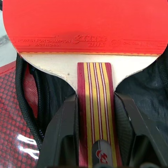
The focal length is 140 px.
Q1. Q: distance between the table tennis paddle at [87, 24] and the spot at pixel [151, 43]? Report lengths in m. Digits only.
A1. 0.052

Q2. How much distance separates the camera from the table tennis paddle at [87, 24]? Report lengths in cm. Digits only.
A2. 10.4

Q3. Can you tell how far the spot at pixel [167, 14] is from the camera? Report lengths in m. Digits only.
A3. 0.112

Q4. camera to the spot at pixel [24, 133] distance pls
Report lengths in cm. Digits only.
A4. 10.1

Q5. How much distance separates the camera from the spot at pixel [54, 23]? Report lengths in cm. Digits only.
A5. 10.1

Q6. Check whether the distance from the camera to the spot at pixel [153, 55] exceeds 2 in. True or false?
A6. True.

